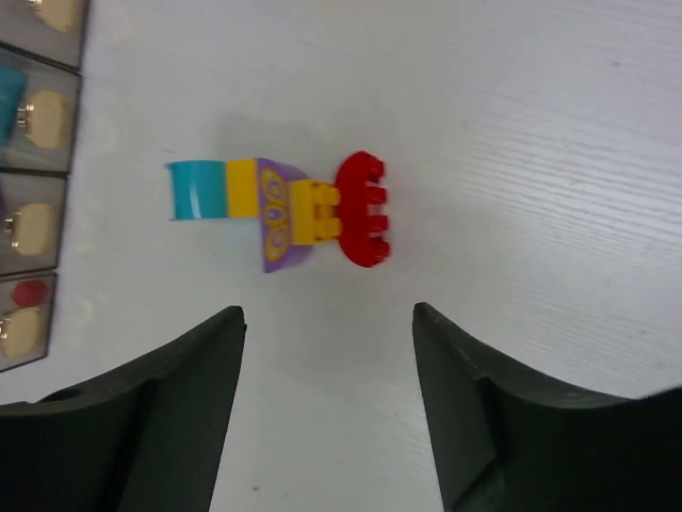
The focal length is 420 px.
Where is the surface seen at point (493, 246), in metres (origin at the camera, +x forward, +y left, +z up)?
(0.240, -0.086, 0.007)

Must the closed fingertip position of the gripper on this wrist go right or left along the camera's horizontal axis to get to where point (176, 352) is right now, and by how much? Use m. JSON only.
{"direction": "left", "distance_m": 0.034}

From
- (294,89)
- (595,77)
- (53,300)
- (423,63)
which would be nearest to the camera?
(595,77)

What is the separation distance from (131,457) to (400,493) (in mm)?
247

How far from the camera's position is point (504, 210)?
0.236 meters

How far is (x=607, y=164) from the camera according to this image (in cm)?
21.8

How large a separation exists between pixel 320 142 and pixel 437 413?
0.195m

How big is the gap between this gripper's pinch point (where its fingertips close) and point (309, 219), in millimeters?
71

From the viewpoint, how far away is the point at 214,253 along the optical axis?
0.979 feet

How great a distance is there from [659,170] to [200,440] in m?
0.241

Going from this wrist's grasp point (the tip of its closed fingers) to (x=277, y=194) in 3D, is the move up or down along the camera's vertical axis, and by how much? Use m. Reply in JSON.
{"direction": "up", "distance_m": 0.054}

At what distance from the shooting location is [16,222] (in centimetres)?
29.5

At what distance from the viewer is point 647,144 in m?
0.212

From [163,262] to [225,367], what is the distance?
216 mm

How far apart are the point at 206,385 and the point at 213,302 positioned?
205mm

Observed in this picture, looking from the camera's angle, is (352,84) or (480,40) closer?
(480,40)

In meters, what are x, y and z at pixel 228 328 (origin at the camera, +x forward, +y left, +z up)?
(0.128, 0.035, -0.021)

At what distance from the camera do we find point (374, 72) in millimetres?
251

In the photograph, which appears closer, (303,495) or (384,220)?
(384,220)

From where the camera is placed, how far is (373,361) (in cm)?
27.0

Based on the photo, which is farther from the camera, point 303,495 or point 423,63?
point 303,495

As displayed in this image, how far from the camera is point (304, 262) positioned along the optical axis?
0.911 feet

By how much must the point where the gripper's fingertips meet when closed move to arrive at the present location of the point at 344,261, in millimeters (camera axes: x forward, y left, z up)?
(120, -6, 17)

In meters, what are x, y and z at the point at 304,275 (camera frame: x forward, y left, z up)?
(0.279, 0.026, -0.011)

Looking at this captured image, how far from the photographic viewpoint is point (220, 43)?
0.922 feet

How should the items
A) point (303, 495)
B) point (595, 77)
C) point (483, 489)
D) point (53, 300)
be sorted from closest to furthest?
point (483, 489) < point (595, 77) < point (303, 495) < point (53, 300)

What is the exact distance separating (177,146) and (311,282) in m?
0.138
